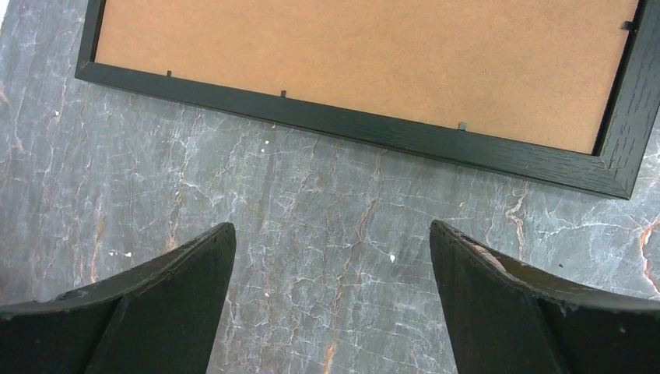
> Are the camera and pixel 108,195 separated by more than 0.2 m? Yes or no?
yes
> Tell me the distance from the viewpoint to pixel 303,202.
0.257 m
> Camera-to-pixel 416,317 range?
0.226 m
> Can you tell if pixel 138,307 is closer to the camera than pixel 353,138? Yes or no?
yes
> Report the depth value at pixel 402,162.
0.232 m
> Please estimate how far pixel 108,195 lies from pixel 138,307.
0.318 m
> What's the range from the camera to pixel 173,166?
0.305 m
